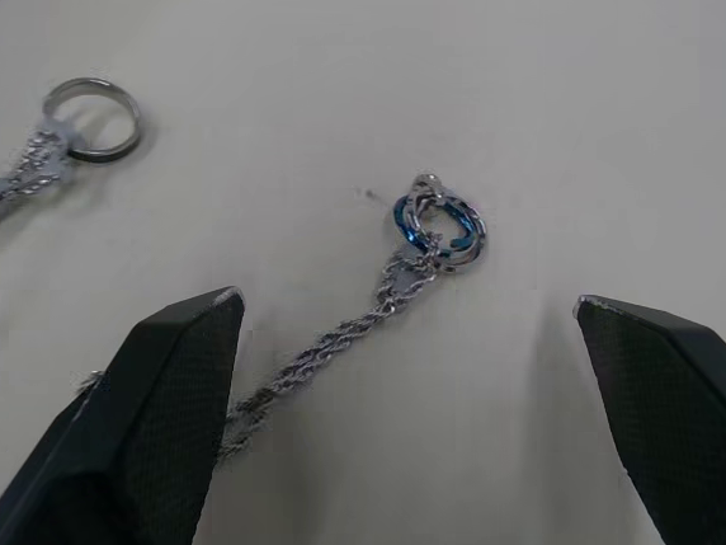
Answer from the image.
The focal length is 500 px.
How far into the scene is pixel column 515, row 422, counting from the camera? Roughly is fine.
0.11 meters

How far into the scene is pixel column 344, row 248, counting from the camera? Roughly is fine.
0.13 meters

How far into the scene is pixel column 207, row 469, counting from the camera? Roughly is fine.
0.08 meters

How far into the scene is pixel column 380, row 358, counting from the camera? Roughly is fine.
0.12 meters

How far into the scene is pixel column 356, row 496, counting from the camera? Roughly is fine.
0.10 meters

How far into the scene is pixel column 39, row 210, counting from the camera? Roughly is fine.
0.13 meters

